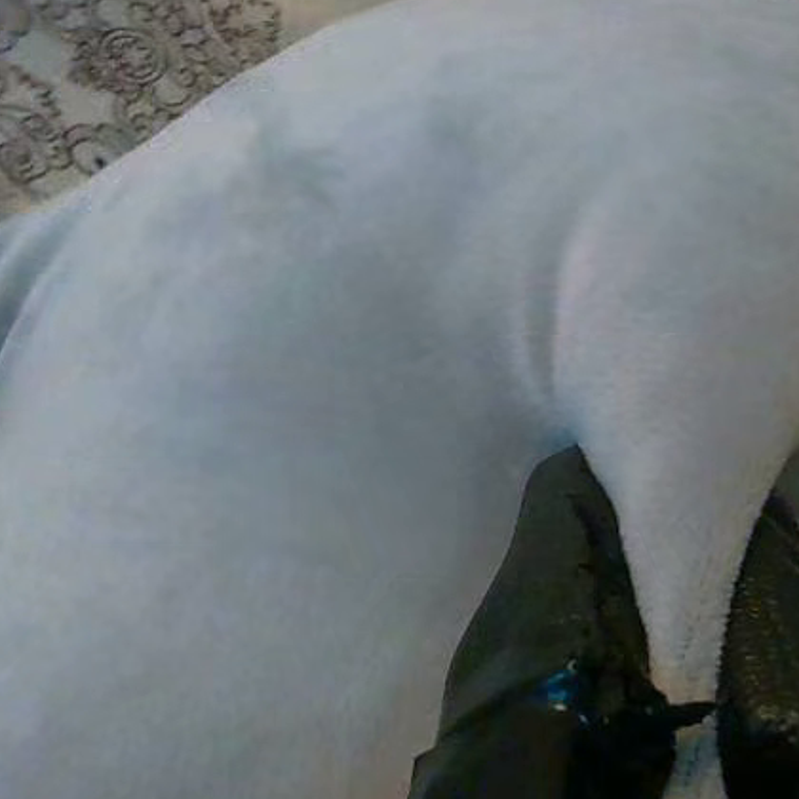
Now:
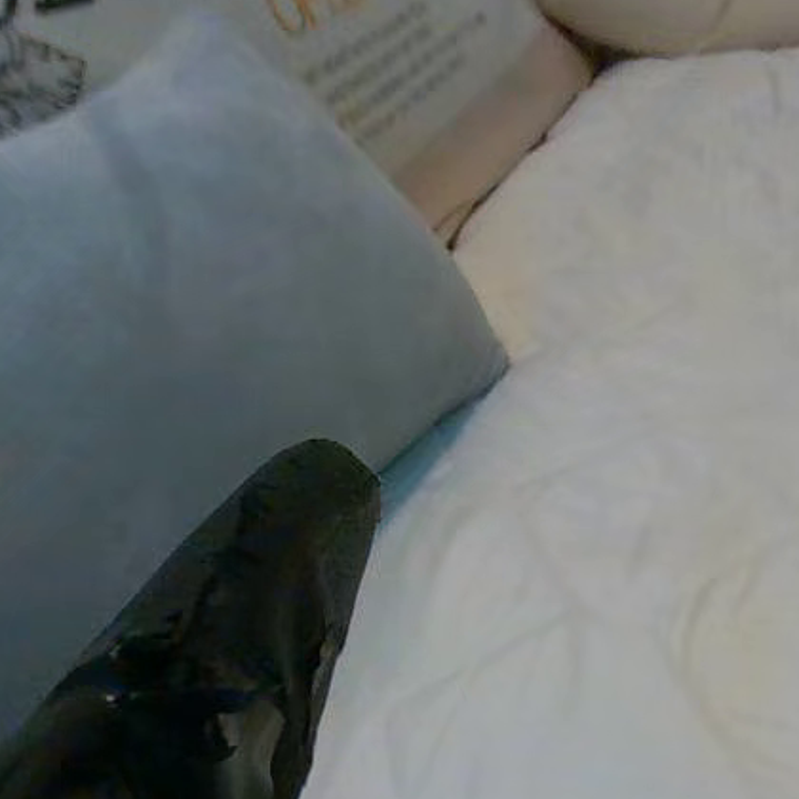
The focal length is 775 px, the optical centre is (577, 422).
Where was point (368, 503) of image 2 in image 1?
on the gripper
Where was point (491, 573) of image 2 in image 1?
hidden
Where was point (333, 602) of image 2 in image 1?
on the gripper
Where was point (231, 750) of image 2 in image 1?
on the gripper
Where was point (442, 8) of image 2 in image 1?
out of view
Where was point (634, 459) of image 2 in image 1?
hidden
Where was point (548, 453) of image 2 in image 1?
hidden
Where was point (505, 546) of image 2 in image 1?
hidden
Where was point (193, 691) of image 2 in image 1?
on the gripper
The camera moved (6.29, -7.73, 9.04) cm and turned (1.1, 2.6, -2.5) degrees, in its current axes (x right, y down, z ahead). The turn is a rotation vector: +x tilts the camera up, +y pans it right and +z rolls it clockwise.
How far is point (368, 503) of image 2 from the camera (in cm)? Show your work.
Match in image 1: it moves with the camera, so can't triangulate
Depth by eye ~ 10.0 cm
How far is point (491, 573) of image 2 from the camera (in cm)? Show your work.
Match in image 1: hidden, so can't triangulate
Depth by eye ~ 35.6 cm
